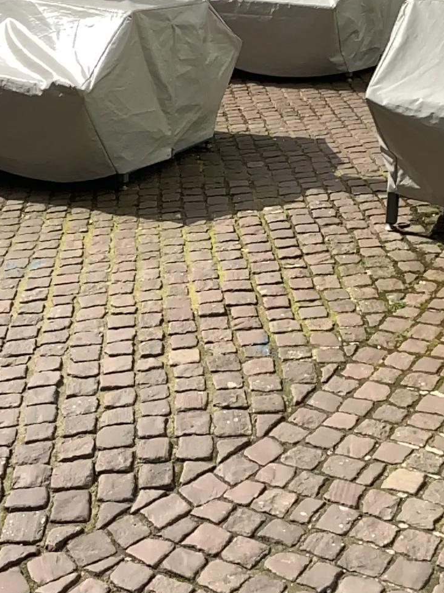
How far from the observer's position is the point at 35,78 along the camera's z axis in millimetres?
4576

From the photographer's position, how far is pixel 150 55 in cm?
478

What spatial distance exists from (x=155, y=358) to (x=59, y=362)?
1.02 feet

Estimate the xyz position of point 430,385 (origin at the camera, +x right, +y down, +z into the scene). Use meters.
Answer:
(0.61, 0.26, 2.89)

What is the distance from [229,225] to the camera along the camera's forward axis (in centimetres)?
423

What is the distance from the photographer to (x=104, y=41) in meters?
4.64

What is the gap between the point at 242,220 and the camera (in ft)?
14.0

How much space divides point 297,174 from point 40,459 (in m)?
2.53

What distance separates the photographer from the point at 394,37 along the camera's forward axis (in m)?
3.69

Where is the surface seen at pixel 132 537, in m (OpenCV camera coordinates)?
(-0.21, 0.57, 2.37)

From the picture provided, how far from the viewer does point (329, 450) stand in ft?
8.65

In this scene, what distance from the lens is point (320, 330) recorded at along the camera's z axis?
10.7 ft

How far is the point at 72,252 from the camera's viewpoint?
160 inches

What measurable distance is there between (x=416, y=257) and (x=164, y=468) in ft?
5.18

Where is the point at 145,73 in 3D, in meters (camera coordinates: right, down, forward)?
(-0.38, -1.10, 4.79)
